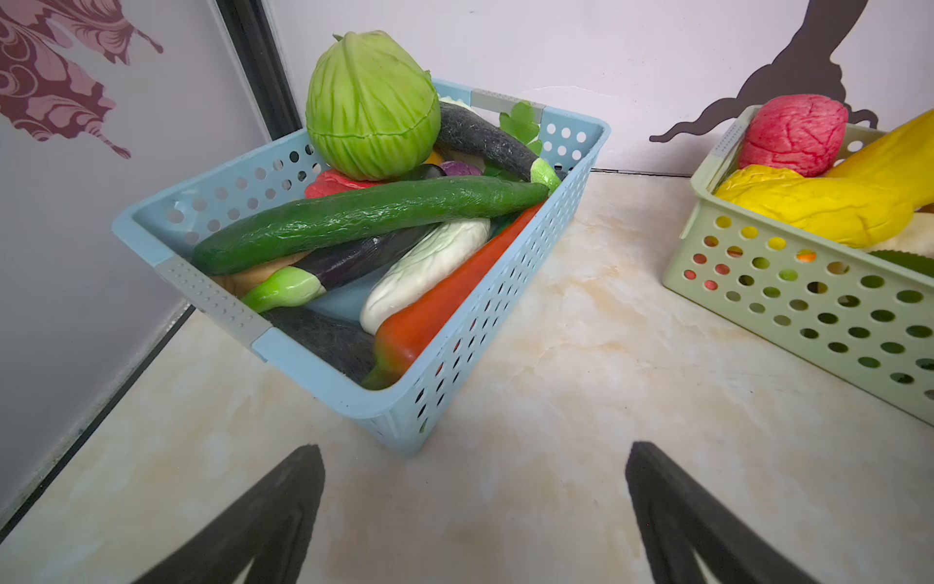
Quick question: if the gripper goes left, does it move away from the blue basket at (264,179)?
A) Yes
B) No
B) No

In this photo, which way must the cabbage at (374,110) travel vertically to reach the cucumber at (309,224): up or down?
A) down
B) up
A) down

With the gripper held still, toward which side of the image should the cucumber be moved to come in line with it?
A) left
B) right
B) right

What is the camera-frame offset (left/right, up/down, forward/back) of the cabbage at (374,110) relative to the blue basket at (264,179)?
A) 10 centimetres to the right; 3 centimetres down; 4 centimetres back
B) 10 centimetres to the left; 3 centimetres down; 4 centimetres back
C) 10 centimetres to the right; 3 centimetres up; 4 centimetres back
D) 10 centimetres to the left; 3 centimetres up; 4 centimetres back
C) 10 centimetres to the right; 3 centimetres up; 4 centimetres back

